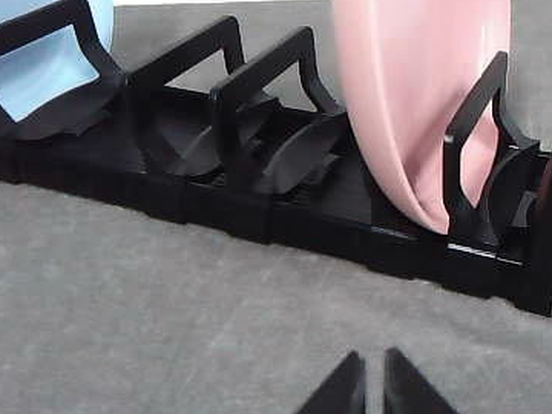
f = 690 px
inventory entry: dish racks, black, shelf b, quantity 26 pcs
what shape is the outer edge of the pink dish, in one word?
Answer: curved
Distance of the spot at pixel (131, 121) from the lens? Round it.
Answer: 37 centimeters
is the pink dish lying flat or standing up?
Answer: it's standing up on its edge in the rack.
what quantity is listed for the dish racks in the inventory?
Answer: the entry lists 26 pcs.
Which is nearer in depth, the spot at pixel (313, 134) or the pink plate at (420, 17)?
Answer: the pink plate at (420, 17)
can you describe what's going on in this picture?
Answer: a black rack with upright dividers sits on a mottled grey surface, holding a pink dish and a light blue one. there's a bit of something dark red at the right edge. two dark gripper tips poke in at the bottom.
